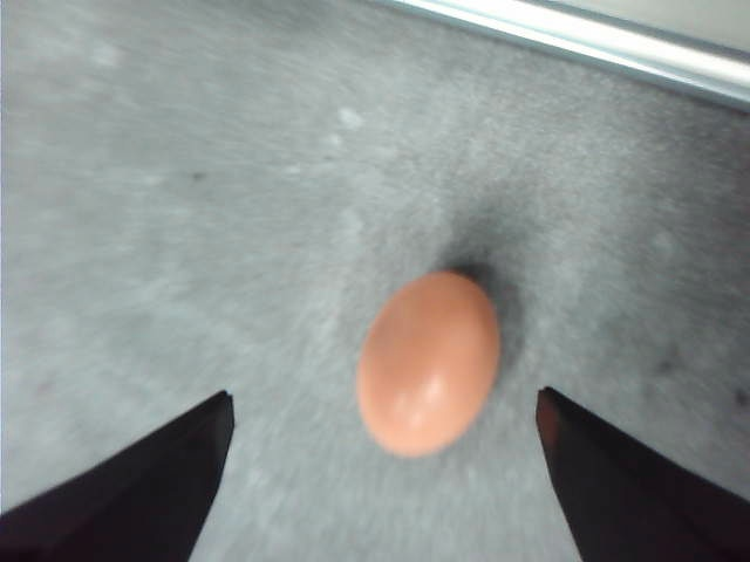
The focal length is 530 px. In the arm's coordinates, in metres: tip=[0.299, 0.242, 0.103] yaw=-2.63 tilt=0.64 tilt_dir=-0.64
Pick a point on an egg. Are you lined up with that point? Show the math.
Egg: pixel (430, 364)
Going straight down, the gripper lands at: (421, 403)
Gap right in the image ≈ 0.003 m
Gap up in the image ≈ 0.012 m
Image right, in the arm's axes = (cos(yaw), sin(yaw)) = (cos(-2.63), sin(-2.63)) = (-0.872, -0.490)
Image up, in the arm's axes = (-sin(yaw), cos(yaw)) = (0.490, -0.872)
Move = gap right × image right + gap up × image up = 0.003 × (-0.872, -0.490) + 0.012 × (0.490, -0.872) = (0.003, -0.012) m
New position = tip + move = (0.299, 0.242) + (0.003, -0.012) = (0.302, 0.230) m
Length of the move = √(0.003² + (-0.012)²) = 0.012 m
Lined up (within 0.02 m)? 0.012 < 0.02, so yes
